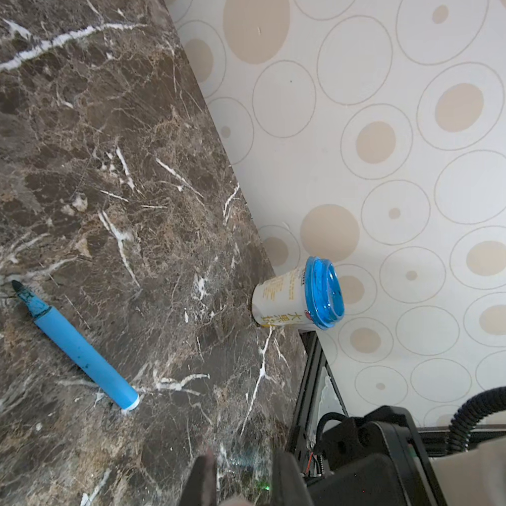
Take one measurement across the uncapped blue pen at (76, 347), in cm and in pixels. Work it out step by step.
True size ≈ 12.0 cm
Endpoints: (11, 282), (135, 406)
Size in the image = √((135 − 11)² + (406 − 282)²) = 175 px
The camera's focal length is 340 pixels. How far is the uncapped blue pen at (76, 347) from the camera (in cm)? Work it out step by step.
Depth = focal length × true size ÷ size in the image = 340 × 12.0 ÷ 175 = 23.3 cm
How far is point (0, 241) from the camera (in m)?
0.218
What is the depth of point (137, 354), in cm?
29.5
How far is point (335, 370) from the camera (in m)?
0.745
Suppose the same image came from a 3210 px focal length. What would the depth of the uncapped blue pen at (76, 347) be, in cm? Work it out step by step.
Depth = focal length × true size ÷ size in the image = 3210 × 12.0 ÷ 175 = 220.1 cm
